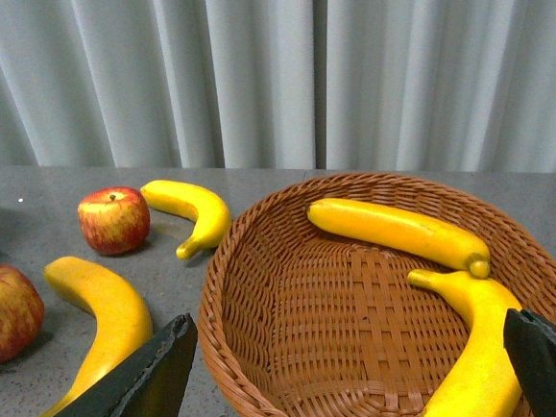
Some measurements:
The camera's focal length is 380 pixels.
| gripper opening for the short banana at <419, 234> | 1.6 in |
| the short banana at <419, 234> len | 7.1 in |
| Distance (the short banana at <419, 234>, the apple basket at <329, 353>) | 5.9 in |
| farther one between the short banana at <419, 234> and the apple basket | the short banana |
